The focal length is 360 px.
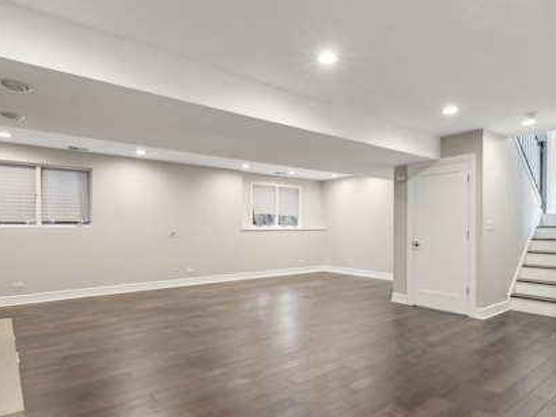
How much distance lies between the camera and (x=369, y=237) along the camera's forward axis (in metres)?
8.47

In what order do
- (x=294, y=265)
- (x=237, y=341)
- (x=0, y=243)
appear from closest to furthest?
1. (x=237, y=341)
2. (x=0, y=243)
3. (x=294, y=265)

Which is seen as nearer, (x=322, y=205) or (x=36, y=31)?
(x=36, y=31)

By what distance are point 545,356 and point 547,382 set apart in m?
0.66

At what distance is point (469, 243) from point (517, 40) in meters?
2.92

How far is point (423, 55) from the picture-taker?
2743mm

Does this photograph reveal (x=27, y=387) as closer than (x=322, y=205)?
Yes

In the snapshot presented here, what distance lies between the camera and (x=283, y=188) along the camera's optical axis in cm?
925

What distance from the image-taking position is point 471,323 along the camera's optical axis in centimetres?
432

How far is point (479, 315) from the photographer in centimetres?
455

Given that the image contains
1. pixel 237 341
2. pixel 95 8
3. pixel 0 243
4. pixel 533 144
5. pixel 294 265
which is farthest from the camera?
pixel 294 265

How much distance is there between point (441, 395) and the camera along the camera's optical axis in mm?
2456

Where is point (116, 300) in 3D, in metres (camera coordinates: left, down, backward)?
(2.63, 1.53, -5.85)

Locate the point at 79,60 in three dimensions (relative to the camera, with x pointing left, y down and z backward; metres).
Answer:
(1.30, -0.96, -2.47)

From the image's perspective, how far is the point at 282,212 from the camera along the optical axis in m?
9.22

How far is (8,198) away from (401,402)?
6303 millimetres

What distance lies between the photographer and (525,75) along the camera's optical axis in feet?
10.1

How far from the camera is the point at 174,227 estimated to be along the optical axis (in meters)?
7.29

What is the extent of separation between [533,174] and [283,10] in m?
5.83

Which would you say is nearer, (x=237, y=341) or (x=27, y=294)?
(x=237, y=341)

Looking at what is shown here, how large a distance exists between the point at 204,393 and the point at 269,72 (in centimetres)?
259

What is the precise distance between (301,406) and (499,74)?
3083 mm

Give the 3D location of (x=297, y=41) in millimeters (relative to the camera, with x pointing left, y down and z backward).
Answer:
(-139, -1149, -2585)
